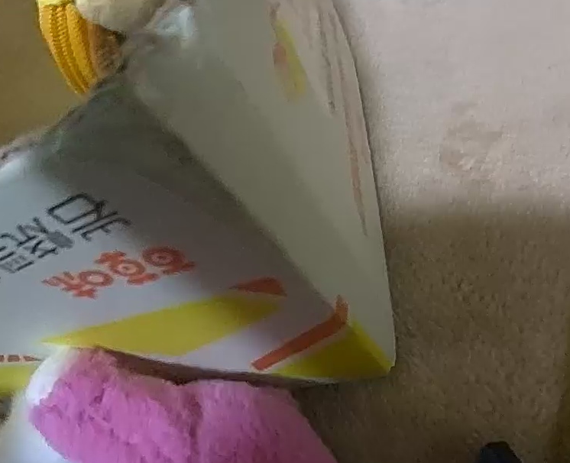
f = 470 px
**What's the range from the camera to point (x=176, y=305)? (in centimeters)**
about 7.7 centimeters

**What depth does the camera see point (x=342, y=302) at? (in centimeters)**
about 8.8 centimeters

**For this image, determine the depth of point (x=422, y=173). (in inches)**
about 6.2 inches

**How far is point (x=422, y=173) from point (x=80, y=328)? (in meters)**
about 0.120 meters

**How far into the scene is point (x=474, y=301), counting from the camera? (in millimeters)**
about 129 millimeters

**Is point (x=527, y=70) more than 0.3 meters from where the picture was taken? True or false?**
false

